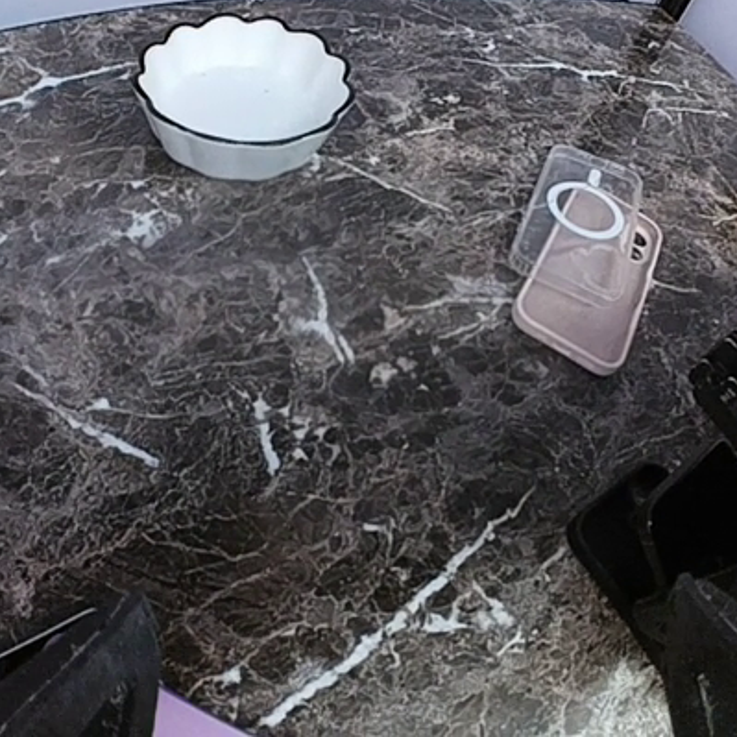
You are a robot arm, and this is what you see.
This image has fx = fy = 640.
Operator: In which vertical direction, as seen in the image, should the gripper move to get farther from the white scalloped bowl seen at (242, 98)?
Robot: Down.
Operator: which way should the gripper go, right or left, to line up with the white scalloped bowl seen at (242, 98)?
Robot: Left.
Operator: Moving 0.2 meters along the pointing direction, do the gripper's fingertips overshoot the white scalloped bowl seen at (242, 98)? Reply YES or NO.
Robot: NO.
